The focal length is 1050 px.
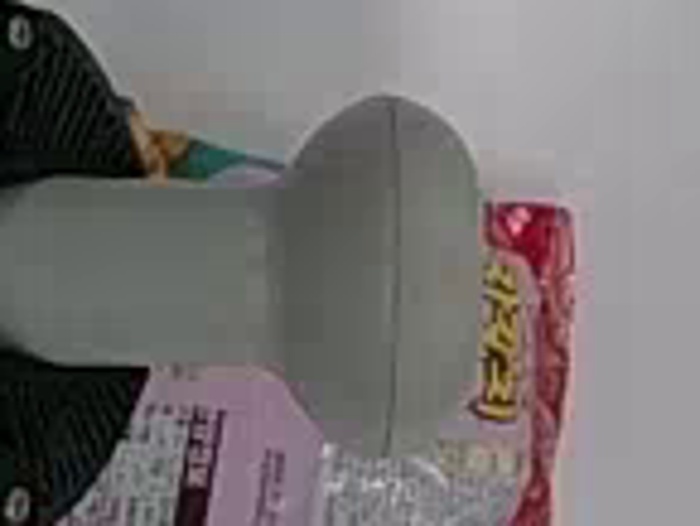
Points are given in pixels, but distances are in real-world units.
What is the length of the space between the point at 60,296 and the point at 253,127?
0.790ft

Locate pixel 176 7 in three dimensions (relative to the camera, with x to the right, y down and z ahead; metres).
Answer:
(-0.066, -0.099, 0.414)

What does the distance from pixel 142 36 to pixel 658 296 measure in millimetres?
284

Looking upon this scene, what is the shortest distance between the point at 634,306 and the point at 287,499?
0.248 metres

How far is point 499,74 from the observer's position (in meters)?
0.488

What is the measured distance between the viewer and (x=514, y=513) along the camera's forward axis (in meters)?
0.403

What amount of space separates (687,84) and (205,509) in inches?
14.25

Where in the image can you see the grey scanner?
(383, 277)

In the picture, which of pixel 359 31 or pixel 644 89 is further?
pixel 644 89

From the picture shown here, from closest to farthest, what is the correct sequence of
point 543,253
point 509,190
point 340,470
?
point 340,470, point 543,253, point 509,190

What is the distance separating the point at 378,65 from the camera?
456 millimetres

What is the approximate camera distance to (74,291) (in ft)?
0.633

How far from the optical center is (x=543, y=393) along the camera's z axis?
416 millimetres

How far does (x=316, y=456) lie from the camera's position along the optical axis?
342mm

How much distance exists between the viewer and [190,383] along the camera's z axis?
32.7cm

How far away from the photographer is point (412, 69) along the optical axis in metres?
0.465

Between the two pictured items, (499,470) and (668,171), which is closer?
(499,470)

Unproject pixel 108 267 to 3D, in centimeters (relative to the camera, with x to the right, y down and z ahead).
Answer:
(-4.2, 0.1, 19.3)
